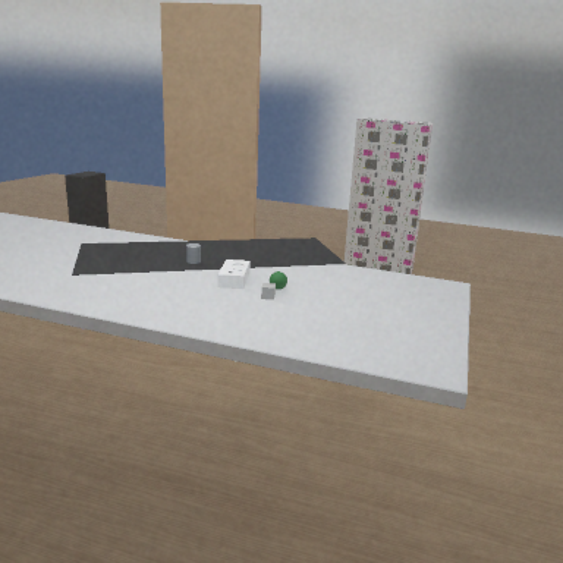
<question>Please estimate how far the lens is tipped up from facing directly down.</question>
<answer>70 degrees.</answer>
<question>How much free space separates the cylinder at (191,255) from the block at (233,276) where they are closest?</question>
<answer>8.6 centimetres.</answer>
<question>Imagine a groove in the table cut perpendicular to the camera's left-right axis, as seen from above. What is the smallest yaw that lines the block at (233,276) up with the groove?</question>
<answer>3 degrees.</answer>
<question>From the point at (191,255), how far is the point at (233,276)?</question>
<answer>18.9 centimetres.</answer>
